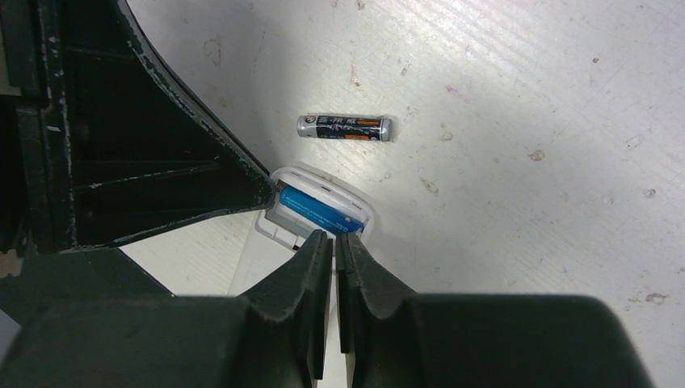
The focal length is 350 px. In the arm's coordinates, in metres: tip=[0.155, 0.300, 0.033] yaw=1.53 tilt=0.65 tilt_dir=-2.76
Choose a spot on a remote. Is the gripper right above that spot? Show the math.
Remote: pixel (323, 180)
Spot straight below the gripper: (341, 225)
Error right in the picture ≈ -0.013 m
Error up in the picture ≈ 0.017 m
Picture right, in the arm's axes = (cos(yaw), sin(yaw)) = (cos(1.53), sin(1.53)) = (0.041, 0.999)
Picture up, in the arm's axes = (-sin(yaw), cos(yaw)) = (-0.999, 0.041)
Move = error right × picture right + error up × picture up = -0.013 × (0.041, 0.999) + 0.017 × (-0.999, 0.041) = (-0.018, -0.012) m
New position = tip + move = (0.155, 0.300) + (-0.018, -0.012) = (0.137, 0.288) m
Distance to move = √((-0.018)² + (-0.012)²) = 0.022 m
Lined up (within 0.02 m)? 0.022 ≥ 0.02, so no
